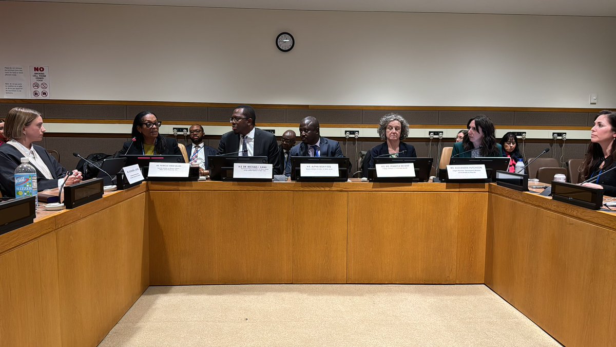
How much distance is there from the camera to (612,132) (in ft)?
8.61

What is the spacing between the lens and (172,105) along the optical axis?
5750 millimetres

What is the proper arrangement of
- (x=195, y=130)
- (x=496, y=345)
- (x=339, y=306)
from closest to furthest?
(x=496, y=345) < (x=339, y=306) < (x=195, y=130)

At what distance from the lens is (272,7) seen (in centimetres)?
568

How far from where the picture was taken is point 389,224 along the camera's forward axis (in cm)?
302

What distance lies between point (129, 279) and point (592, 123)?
704cm

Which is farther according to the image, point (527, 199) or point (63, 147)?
point (63, 147)

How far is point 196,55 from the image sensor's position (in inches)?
225

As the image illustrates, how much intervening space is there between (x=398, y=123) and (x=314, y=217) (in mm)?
1371

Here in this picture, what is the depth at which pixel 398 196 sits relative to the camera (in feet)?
9.86

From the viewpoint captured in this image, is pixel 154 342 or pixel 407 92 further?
pixel 407 92

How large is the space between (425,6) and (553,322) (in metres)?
4.75

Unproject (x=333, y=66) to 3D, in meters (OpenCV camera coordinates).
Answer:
(0.41, -1.68, 5.85)

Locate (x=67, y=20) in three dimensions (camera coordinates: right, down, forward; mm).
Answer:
(-3565, -2268, 5535)

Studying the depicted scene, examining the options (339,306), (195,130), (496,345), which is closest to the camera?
(496,345)

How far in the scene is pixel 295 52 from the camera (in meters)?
5.81

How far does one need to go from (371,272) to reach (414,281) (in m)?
0.36

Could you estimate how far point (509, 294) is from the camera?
271 cm

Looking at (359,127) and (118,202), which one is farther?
(359,127)

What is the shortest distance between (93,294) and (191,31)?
464 cm

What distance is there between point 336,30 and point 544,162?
3.61 meters

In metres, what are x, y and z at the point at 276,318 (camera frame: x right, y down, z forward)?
(-0.21, 0.97, 2.48)

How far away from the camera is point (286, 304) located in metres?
2.70
